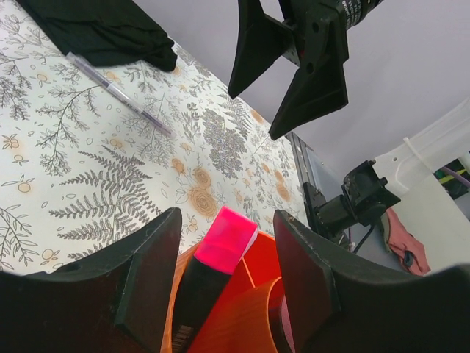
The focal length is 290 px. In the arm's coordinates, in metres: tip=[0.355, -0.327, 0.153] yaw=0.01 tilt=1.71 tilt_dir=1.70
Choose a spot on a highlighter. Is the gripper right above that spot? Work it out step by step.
Highlighter: at (232, 233)
Spot straight below the gripper: (205, 230)
Error right in the image ≈ 0.014 m
Error up in the image ≈ 0.002 m
Image right, in the arm's axes = (cos(yaw), sin(yaw)) = (cos(0.01), sin(0.01)) = (1.000, 0.010)
Image up, in the arm's axes = (-sin(yaw), cos(yaw)) = (-0.010, 1.000)
Move = error right × image right + error up × image up = 0.014 × (1.000, 0.010) + 0.002 × (-0.010, 1.000) = (0.014, 0.002) m
Target = tip + move = (0.355, -0.327) + (0.014, 0.002) = (0.369, -0.325) m
Distance to move = √(0.014² + 0.002²) = 0.014 m
Lined up (within 0.02 m)? 0.014 < 0.02, so yes
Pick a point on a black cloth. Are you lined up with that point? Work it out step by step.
Black cloth: at (110, 32)
Spot straight below the gripper: (205, 230)
Error right in the image ≈ -0.133 m
Error up in the image ≈ 0.322 m
Image right, in the arm's axes = (cos(yaw), sin(yaw)) = (cos(0.01), sin(0.01)) = (1.000, 0.010)
Image up, in the arm's axes = (-sin(yaw), cos(yaw)) = (-0.010, 1.000)
Move = error right × image right + error up × image up = -0.133 × (1.000, 0.010) + 0.322 × (-0.010, 1.000) = (-0.136, 0.321) m
Target = tip + move = (0.355, -0.327) + (-0.136, 0.321) = (0.219, -0.006) m
Distance to move = √((-0.136)² + 0.321²) = 0.349 m
Lined up (within 0.02 m)? 0.349 ≥ 0.02, so no
